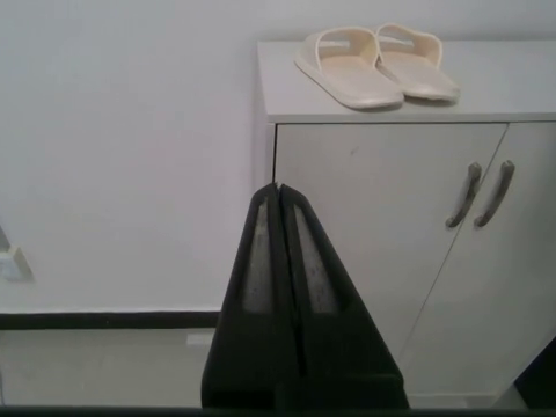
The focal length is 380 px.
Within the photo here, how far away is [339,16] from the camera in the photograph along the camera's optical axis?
0.63m

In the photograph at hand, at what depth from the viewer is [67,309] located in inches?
37.53

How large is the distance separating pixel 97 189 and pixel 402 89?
60.6 cm

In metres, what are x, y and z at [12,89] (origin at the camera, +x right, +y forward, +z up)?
(-0.460, 0.612, 0.206)

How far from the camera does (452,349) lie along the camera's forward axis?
0.73 m

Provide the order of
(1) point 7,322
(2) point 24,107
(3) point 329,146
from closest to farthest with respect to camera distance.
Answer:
(3) point 329,146
(2) point 24,107
(1) point 7,322

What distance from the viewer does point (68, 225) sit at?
31.08 inches

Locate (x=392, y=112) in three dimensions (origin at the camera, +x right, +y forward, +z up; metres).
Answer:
(0.120, 0.413, 0.102)

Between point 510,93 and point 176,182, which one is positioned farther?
point 176,182

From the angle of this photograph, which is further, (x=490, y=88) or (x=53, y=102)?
(x=53, y=102)

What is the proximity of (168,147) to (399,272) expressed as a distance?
46.4 centimetres

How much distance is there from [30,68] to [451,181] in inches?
26.28

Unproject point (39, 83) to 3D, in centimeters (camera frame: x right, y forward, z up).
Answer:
(-40.9, 61.2, 21.4)

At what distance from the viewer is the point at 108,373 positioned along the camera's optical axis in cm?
92.5

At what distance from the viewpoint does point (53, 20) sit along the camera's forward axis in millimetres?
562

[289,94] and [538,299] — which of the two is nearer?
[289,94]

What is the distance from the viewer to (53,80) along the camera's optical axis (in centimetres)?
61.3

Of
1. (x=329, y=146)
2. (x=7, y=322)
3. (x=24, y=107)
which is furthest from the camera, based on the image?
(x=7, y=322)

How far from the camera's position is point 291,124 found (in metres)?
0.40

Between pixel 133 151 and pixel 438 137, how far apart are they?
0.53 m

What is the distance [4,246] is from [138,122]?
17.81 inches

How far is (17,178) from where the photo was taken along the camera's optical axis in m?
0.71

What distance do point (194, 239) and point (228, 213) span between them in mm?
109
